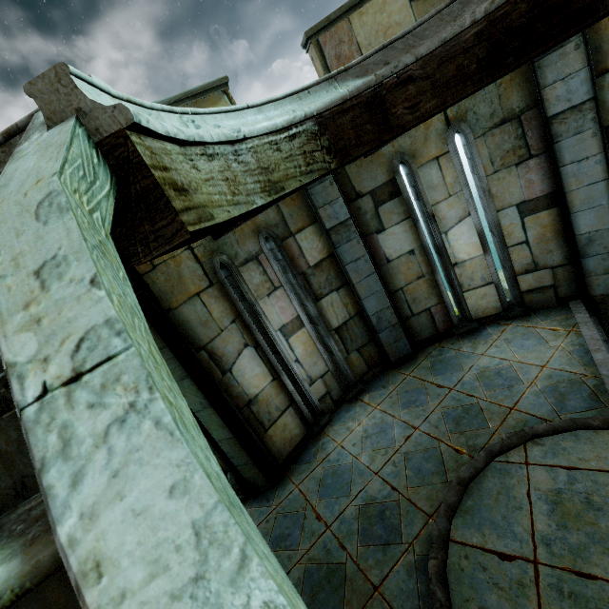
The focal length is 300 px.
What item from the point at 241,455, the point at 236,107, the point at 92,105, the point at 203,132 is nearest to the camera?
the point at 92,105

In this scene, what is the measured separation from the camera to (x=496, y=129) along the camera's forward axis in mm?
4680

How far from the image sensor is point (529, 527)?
9.91 feet

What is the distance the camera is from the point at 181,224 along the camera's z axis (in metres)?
1.19

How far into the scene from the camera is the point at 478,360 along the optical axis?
17.5ft

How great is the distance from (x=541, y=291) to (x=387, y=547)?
16.2 ft

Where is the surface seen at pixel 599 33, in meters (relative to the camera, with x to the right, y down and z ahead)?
(3.63, -3.33, 3.74)

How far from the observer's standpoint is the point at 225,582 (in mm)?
541

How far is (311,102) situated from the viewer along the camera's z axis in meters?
2.41

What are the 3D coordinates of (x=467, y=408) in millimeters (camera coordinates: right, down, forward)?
(2451, 1565, 4574)

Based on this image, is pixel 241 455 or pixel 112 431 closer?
pixel 112 431

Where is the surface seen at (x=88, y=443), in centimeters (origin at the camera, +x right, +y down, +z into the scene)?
(-44, 28, 62)

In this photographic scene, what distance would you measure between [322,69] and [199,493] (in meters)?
5.94

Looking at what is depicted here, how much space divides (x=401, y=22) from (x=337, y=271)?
380 centimetres

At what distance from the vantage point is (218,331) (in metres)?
4.70

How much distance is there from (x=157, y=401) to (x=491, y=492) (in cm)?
418

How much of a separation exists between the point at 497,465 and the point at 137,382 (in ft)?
14.4

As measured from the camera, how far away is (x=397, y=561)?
3.31 meters

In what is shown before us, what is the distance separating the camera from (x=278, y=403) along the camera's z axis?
5266 millimetres

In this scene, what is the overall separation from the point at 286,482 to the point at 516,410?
142 inches

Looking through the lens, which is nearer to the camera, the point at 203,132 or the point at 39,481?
the point at 39,481

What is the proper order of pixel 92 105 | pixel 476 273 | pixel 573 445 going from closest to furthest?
pixel 92 105 < pixel 573 445 < pixel 476 273

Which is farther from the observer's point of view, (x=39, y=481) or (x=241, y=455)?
(x=241, y=455)
